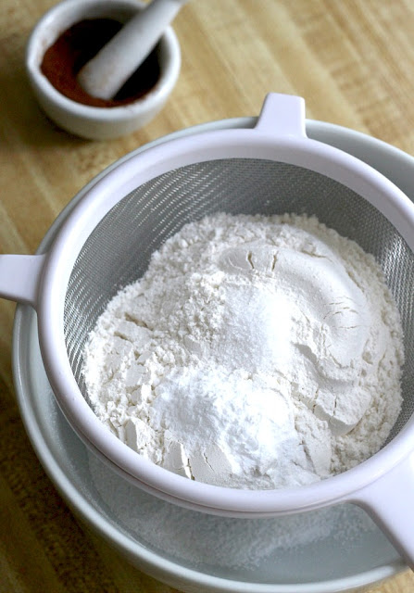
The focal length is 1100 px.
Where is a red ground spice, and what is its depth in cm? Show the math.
Pixel: (82, 53)
Opposite edges: (47, 49), (156, 82)
Apparent span = √((156 - 47)² + (82 - 49)²) = 114 px
True span ≈ 6.5 cm
Depth = focal length · true span / apparent span = 1100 · 6.5 / 114 = 62.7 cm
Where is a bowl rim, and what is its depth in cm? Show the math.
Pixel: (76, 496)
Opposite edges: (176, 577), (187, 129)
Apparent span = √((187 - 176)² + (577 - 129)²) = 448 px
True span ≈ 19.8 cm
Depth = focal length · true span / apparent span = 1100 · 19.8 / 448 = 48.6 cm
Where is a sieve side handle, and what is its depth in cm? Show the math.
Pixel: (282, 116)
Opposite edges: (260, 113), (305, 119)
Apparent span = √((305 - 260)² + (119 - 113)²) = 45 px
True span ≈ 2.2 cm
Depth = focal length · true span / apparent span = 1100 · 2.2 / 45 = 53.8 cm
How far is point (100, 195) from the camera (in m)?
0.519
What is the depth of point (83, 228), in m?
0.518
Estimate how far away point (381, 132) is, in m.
0.644
